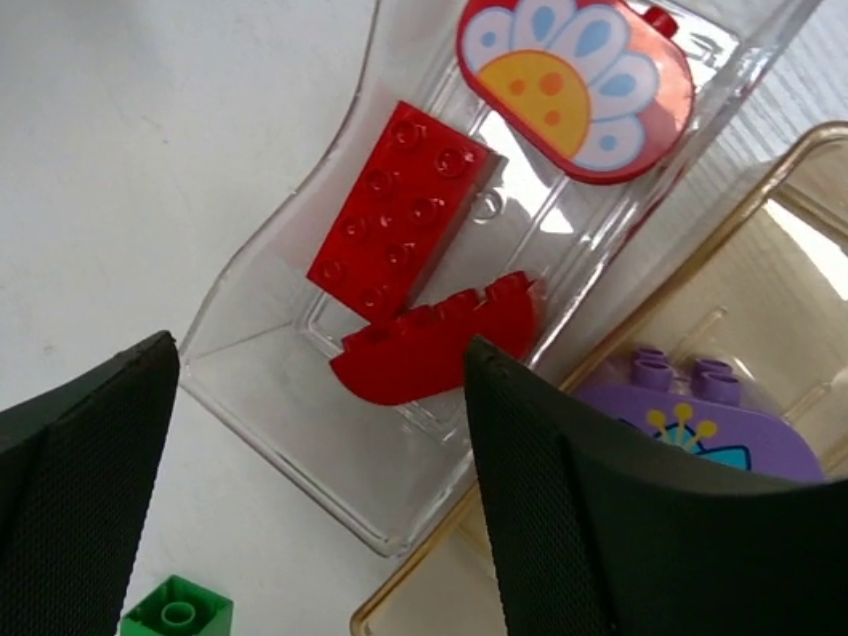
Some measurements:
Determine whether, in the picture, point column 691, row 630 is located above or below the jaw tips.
Below.
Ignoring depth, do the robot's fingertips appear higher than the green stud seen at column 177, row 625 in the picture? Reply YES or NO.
YES.
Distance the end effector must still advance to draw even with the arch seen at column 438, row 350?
13mm.
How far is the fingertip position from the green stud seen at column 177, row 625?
164mm.
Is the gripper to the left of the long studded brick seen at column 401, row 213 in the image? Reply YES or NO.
YES.
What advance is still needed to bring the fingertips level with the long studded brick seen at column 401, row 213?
50mm.
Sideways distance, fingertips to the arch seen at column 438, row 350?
Right: 32mm.
